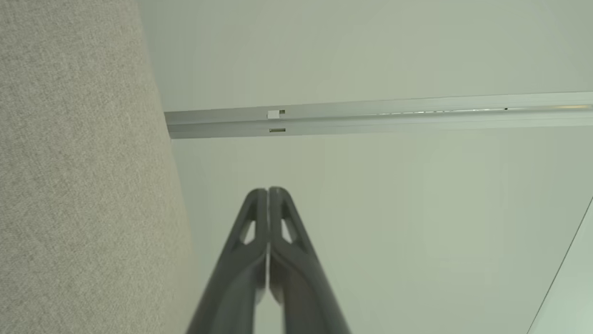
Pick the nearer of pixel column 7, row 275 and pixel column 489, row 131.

pixel column 7, row 275

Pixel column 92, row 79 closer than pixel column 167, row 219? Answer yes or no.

yes

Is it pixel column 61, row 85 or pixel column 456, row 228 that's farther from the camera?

pixel column 456, row 228

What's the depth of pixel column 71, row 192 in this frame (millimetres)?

207 millimetres

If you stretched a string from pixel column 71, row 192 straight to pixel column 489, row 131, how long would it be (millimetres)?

744 millimetres

